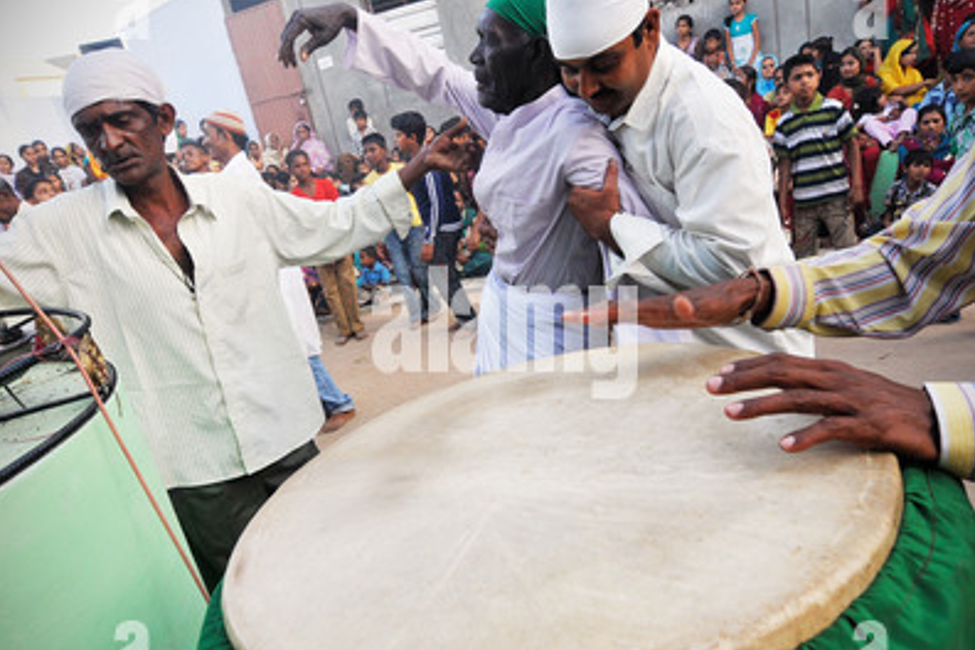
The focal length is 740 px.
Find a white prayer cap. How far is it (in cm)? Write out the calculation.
Pixel: (109, 80)
Edge pixels: (62, 84), (161, 80)
Size in pixels = sqrt((161 - 62)^2 + (84 - 80)^2) = 99 px
Real size ≈ 19.0 cm
Depth = focal length * real size / size in pixels = 740 * 19.0 / 99 = 142.0 cm
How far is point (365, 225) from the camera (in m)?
1.702
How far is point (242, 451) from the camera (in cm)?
158.6
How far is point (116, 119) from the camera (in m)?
1.446
